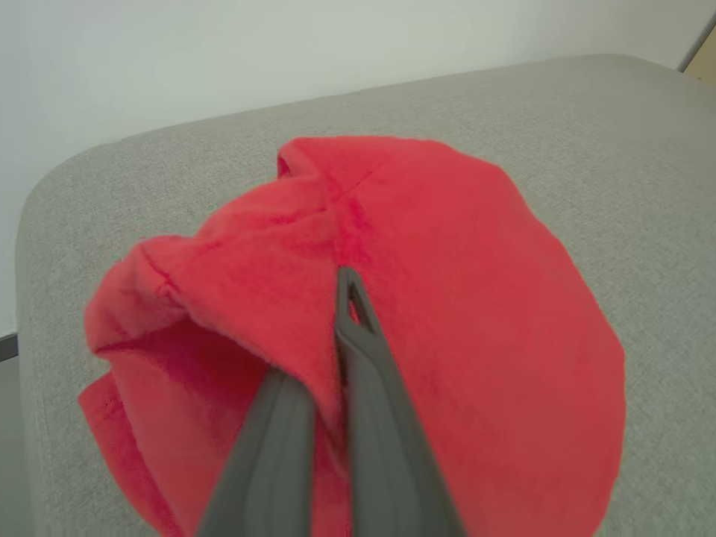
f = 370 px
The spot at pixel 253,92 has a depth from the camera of 42.4 cm.
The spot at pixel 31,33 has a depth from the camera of 27.9 cm.
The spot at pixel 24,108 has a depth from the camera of 31.8 cm.
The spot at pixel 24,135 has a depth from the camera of 33.5 cm.
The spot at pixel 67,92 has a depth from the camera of 32.8 cm.
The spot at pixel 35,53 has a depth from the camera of 29.1 cm.
